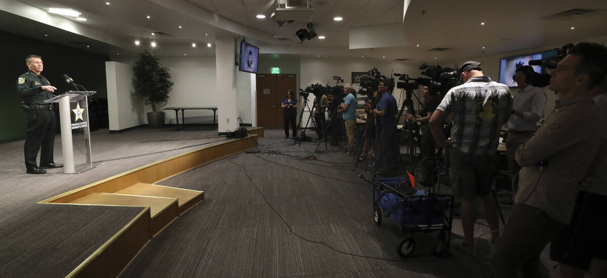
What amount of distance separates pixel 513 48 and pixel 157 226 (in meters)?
8.94

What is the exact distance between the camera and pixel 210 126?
11320 millimetres

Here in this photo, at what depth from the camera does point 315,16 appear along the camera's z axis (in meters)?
6.89

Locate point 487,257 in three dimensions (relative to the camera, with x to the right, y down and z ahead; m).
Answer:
(1.39, 0.89, 2.31)

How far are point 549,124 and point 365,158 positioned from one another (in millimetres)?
4757

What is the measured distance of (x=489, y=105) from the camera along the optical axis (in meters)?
2.24

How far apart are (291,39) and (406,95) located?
6631mm

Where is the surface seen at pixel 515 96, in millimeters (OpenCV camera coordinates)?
(2259, -447, 3260)

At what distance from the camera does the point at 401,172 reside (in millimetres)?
4922

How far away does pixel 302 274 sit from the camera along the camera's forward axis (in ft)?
6.93

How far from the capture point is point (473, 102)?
2252 millimetres

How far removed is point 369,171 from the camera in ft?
16.4

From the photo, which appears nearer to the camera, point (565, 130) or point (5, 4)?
point (565, 130)

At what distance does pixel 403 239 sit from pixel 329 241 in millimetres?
620

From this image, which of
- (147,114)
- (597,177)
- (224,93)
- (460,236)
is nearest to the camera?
(597,177)

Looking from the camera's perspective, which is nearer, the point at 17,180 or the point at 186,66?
the point at 17,180

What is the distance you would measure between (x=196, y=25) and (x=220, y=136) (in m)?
2.82

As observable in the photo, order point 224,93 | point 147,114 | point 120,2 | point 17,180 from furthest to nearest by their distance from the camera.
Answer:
point 147,114 > point 224,93 > point 120,2 > point 17,180

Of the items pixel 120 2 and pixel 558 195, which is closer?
pixel 558 195

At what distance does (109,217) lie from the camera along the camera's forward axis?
250 centimetres

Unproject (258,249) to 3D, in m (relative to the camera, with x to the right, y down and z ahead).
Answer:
(-0.36, 0.88, 2.45)

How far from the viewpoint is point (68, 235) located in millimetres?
2172

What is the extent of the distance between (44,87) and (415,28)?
6.01m
